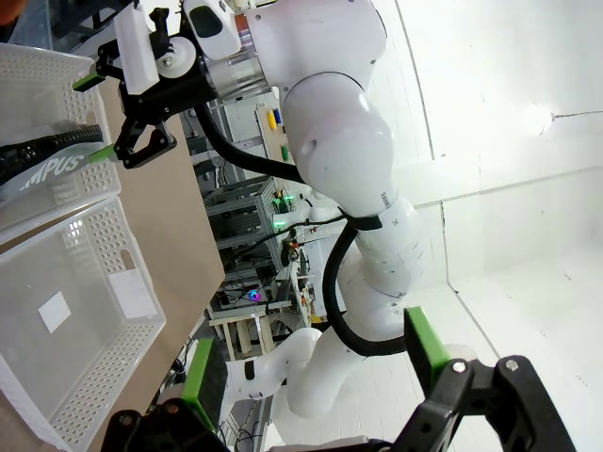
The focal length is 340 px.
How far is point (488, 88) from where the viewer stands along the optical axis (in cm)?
344.8

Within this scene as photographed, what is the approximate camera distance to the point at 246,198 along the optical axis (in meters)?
2.75

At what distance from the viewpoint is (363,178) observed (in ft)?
0.95

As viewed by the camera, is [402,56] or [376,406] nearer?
[376,406]

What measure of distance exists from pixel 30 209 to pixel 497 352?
391.2cm

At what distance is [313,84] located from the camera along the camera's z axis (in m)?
0.29

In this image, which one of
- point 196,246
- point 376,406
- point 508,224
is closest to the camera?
point 196,246

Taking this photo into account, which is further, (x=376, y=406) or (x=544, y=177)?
(x=544, y=177)

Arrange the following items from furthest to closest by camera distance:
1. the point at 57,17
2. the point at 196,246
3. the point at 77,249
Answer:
the point at 57,17 > the point at 196,246 > the point at 77,249

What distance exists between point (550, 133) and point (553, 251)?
1807 millimetres

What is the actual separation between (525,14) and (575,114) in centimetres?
154.0

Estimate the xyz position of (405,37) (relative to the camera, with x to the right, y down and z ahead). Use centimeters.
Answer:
(125.3, -223.5, 331.3)

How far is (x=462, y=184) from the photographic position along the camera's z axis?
392.9 cm

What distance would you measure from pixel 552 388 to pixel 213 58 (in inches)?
143.30

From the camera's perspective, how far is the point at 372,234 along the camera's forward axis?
357 millimetres

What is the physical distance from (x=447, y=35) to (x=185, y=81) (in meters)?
4.13

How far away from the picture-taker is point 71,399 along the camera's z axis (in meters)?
0.33

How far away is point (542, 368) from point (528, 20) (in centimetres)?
413.9

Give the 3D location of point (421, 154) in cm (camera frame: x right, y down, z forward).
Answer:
(150.9, -94.1, 383.3)

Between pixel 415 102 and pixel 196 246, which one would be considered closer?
pixel 196 246

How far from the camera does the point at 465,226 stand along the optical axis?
411.5cm

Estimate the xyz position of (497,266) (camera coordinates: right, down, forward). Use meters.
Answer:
(2.883, 0.480, 4.300)

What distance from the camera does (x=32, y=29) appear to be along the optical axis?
44.25 inches
